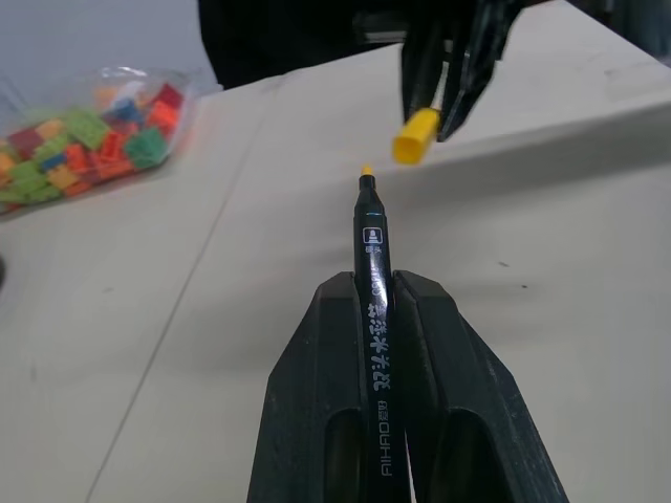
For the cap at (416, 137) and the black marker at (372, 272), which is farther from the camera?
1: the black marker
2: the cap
2
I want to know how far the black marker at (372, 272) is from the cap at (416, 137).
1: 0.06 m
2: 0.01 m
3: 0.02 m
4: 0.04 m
1
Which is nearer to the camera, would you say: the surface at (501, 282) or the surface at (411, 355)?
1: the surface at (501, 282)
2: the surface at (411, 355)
2
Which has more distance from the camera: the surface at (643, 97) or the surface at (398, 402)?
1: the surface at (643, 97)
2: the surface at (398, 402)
1
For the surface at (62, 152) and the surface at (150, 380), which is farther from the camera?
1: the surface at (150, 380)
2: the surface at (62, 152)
2
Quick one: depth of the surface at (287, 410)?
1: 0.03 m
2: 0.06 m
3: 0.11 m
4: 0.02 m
2
